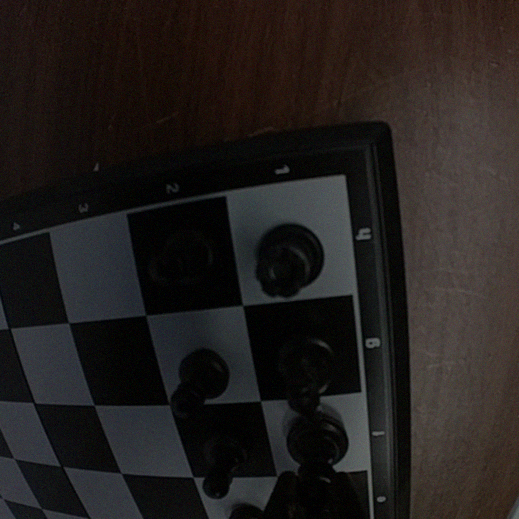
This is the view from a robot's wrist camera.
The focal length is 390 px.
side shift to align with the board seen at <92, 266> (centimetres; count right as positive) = -7.0
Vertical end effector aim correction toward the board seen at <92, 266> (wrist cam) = up
